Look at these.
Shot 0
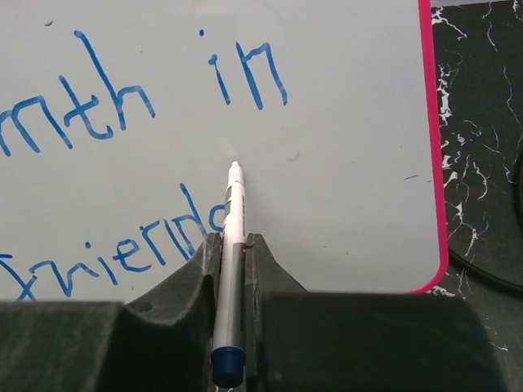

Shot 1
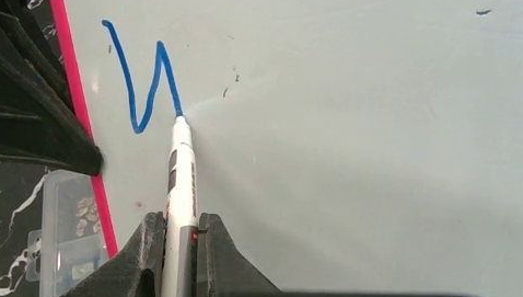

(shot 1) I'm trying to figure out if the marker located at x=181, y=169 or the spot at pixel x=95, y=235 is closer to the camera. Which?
The marker located at x=181, y=169 is in front.
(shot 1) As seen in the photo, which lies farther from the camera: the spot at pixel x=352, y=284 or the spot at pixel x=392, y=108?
The spot at pixel x=352, y=284 is deeper.
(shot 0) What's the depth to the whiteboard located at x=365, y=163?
The whiteboard located at x=365, y=163 sits about 21.3 cm away.
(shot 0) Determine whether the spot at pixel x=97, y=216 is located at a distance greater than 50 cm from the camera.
no
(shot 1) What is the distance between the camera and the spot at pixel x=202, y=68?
Its depth is about 18.3 cm.
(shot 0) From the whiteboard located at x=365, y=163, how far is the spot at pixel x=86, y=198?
Best guess: 16.6 cm.
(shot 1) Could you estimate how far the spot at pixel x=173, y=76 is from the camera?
I'd say 18.6 cm.
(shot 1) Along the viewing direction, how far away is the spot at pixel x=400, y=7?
It's about 16.3 cm away.
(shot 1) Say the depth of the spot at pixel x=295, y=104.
About 18.3 cm from the camera.
